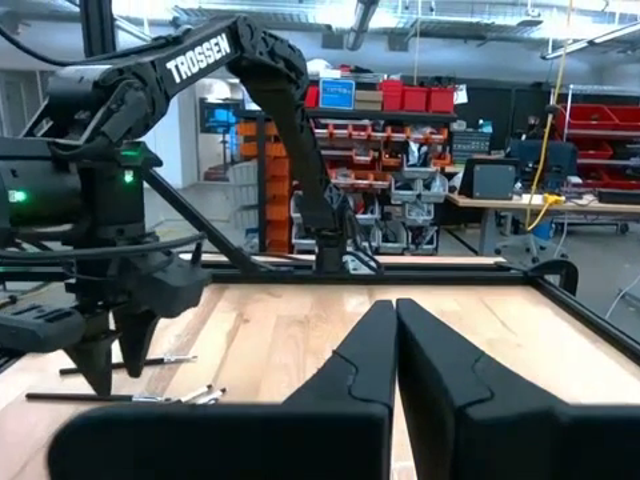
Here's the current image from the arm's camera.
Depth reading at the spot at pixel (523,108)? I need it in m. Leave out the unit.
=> 4.41
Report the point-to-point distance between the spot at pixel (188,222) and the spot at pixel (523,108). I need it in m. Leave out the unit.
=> 4.58
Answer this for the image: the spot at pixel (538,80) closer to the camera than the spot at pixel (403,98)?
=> No.
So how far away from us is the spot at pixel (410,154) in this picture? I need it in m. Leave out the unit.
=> 2.19
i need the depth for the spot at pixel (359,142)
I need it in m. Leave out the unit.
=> 2.25
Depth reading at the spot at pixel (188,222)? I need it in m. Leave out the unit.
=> 0.73
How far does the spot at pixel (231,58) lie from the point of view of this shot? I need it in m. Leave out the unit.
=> 0.46
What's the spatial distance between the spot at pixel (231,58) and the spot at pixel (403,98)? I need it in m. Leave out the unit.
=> 1.88
